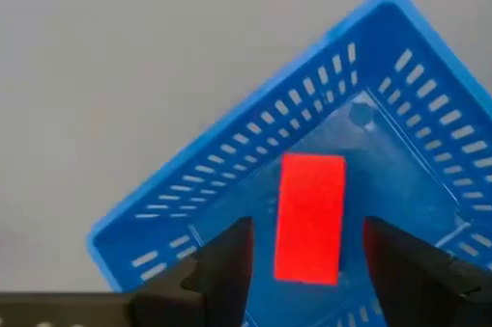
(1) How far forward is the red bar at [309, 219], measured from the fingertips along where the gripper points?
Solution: 25 millimeters.
